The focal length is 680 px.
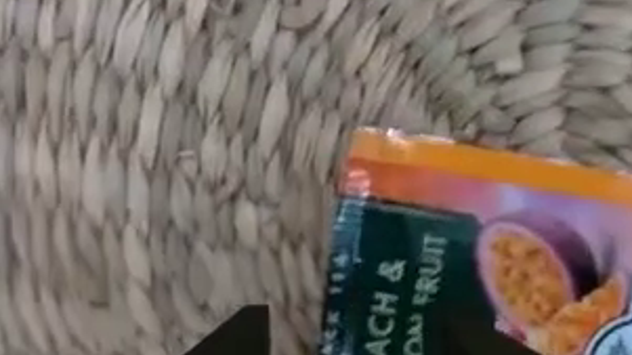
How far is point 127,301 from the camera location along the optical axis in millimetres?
121

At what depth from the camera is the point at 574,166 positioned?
4.77 inches

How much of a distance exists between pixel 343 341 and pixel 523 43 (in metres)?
0.06

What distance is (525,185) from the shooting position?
0.392 ft

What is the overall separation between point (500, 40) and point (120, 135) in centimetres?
6.9

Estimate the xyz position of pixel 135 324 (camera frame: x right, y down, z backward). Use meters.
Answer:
(-0.033, 0.027, -0.121)

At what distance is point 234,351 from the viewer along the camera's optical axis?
84 mm

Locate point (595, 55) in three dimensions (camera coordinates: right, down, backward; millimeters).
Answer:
(50, -22, -125)

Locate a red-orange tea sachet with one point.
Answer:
(561, 318)

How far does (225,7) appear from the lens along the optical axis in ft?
0.39

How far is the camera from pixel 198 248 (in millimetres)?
122

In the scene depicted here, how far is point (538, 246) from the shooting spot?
120mm

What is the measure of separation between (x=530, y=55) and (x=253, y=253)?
6.1cm

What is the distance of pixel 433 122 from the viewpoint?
12.4 cm

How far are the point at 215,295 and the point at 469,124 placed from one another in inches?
2.17
